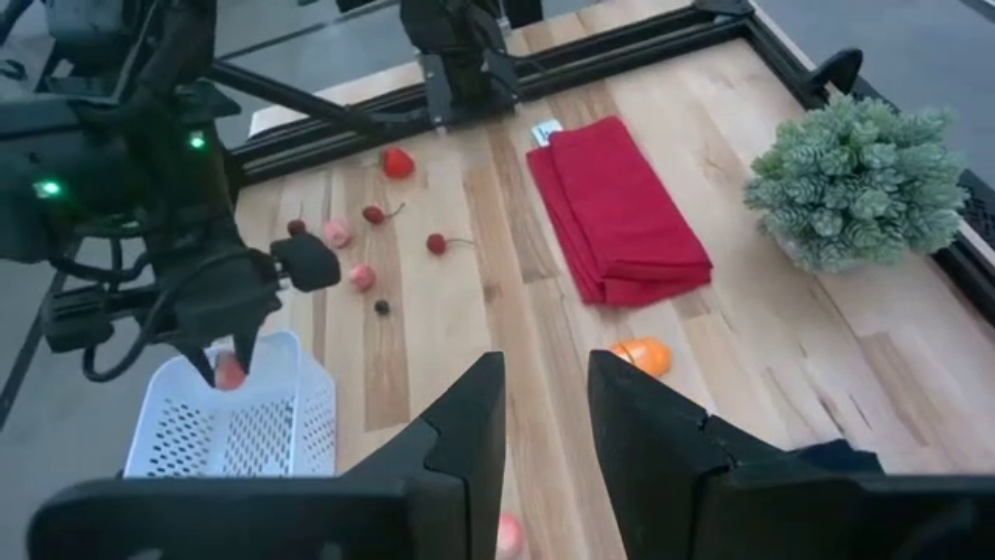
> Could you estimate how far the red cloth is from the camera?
Maybe 47.9 cm.
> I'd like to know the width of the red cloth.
Around 12.5 cm across.
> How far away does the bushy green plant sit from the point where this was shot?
Somewhere near 35.7 cm.
